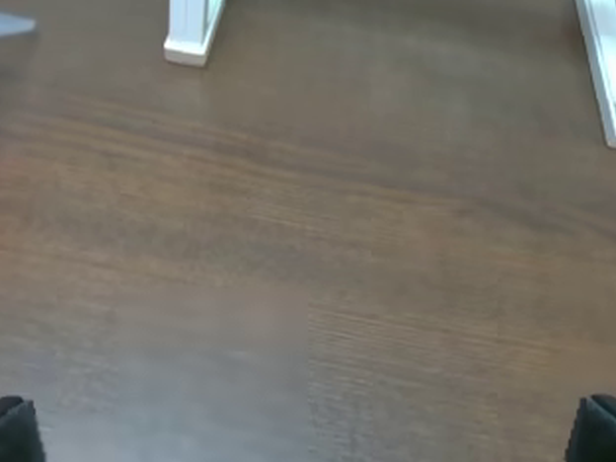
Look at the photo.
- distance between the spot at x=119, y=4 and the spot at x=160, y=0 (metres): 0.03
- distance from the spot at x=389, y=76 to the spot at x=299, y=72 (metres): 0.06
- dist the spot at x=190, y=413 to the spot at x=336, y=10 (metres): 0.29
